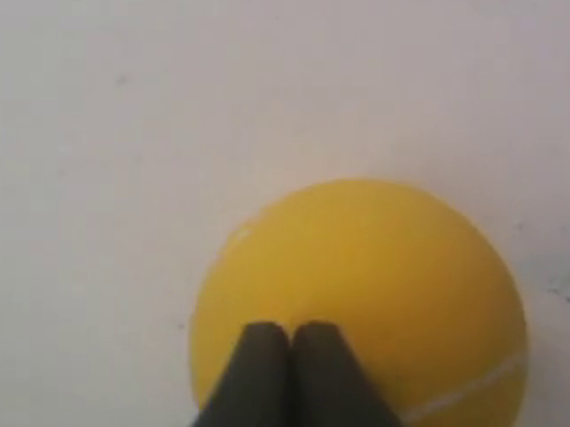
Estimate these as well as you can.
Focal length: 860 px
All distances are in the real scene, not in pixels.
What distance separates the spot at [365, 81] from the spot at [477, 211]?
Somewhere around 4 cm.

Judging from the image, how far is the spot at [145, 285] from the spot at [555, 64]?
Straight line: 10 cm.

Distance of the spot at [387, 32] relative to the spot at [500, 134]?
3 cm or so.

